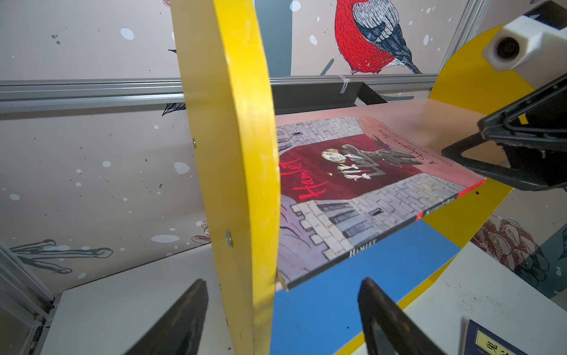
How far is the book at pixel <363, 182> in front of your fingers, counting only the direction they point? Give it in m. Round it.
0.07

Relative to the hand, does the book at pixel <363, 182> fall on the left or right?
right

